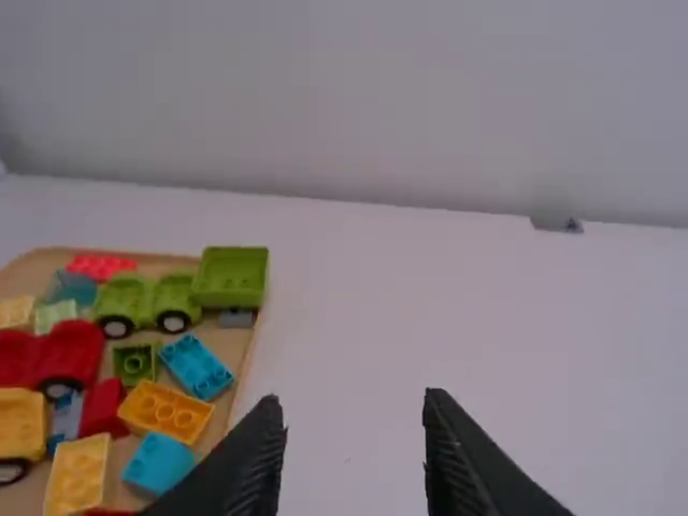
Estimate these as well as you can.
distance from fingertips to the small green brick at pixel (134, 360):
0.302 metres.
